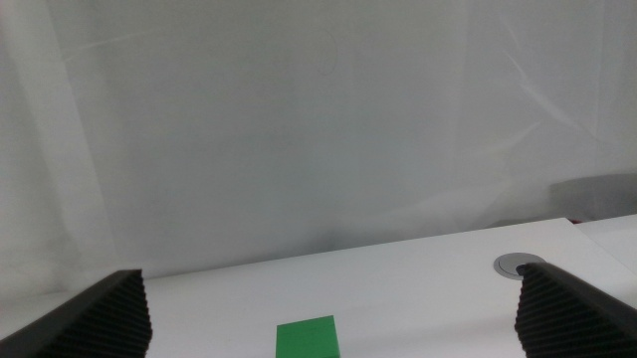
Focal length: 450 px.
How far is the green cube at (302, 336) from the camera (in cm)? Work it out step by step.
True span ≈ 5.3 cm
Opposite edges: (276, 336), (336, 336)
Span in the image = 336 - 276 = 60 px
Depth = focal length · true span / span in the image = 450 · 5.3 / 60 = 39.8 cm
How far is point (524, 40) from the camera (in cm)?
56.9
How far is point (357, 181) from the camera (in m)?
0.605
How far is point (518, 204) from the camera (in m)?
0.649
